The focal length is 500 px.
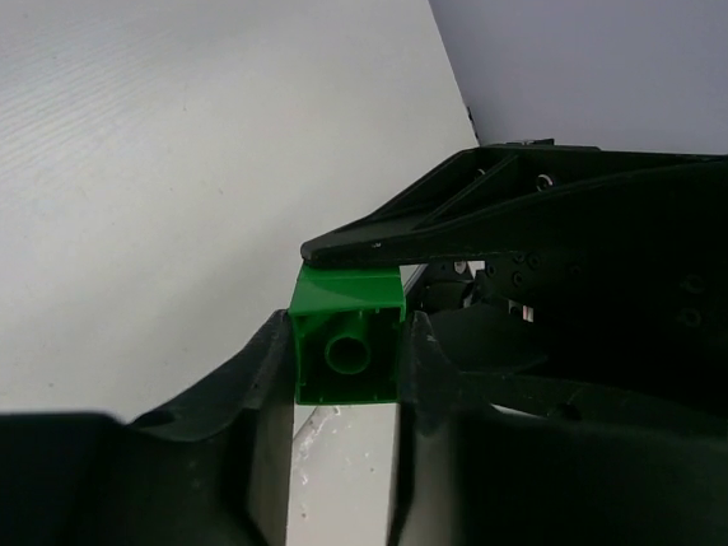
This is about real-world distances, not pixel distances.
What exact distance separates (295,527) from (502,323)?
1.222 feet

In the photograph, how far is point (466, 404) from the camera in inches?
3.26

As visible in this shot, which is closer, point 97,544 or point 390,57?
point 97,544

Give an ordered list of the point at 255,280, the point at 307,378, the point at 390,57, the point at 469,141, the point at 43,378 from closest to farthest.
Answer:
the point at 307,378 < the point at 43,378 < the point at 255,280 < the point at 390,57 < the point at 469,141

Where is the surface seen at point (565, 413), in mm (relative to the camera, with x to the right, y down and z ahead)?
(61, 42, 150)

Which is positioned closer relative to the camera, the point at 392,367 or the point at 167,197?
the point at 392,367

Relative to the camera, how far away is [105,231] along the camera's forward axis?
1.084ft

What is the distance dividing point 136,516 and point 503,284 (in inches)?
6.62

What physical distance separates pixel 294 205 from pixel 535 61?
0.41m

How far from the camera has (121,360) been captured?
0.34m

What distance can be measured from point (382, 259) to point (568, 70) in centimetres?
60.5

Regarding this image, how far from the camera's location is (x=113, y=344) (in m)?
0.34

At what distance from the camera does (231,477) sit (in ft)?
0.23

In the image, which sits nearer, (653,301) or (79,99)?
(653,301)

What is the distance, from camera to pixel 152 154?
0.35 m

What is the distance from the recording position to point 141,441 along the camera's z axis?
0.04m

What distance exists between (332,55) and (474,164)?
36.3cm

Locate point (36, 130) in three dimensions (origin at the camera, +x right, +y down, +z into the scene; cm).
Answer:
(-20.1, -8.7, 29.8)

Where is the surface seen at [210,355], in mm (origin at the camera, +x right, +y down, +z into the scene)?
(-122, 66, 394)

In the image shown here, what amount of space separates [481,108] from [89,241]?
584mm

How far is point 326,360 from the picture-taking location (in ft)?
0.46

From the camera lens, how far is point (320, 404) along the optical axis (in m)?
0.14

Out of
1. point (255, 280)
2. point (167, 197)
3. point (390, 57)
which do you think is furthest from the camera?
point (390, 57)
